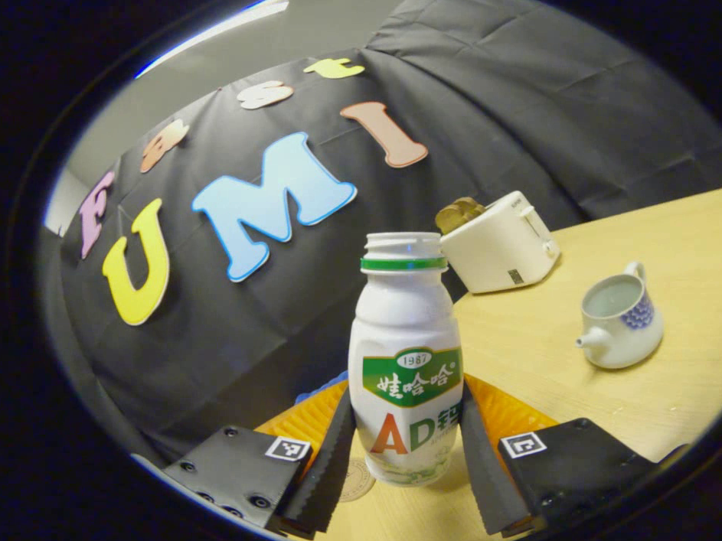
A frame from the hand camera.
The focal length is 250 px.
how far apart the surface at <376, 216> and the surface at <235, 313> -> approx. 45.4 cm
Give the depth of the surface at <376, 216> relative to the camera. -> approx. 62.0 cm
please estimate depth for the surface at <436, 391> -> approx. 9.6 cm
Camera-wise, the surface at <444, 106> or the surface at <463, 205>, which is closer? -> the surface at <463, 205>
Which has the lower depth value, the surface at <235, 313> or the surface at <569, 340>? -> the surface at <569, 340>
